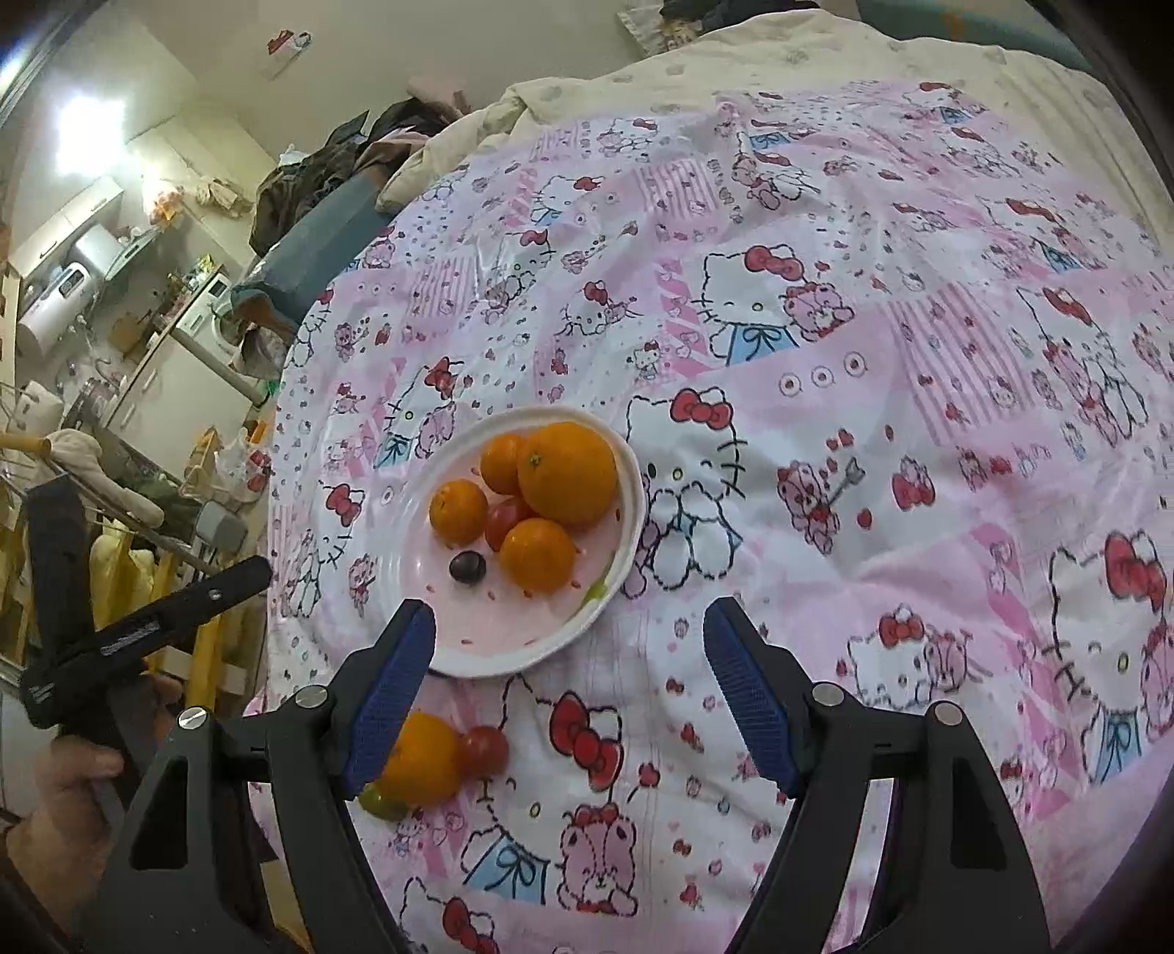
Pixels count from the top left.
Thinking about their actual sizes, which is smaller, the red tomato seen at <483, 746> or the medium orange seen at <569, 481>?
red tomato
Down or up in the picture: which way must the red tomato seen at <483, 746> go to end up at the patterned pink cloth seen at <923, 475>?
up
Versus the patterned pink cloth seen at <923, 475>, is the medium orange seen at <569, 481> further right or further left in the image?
left
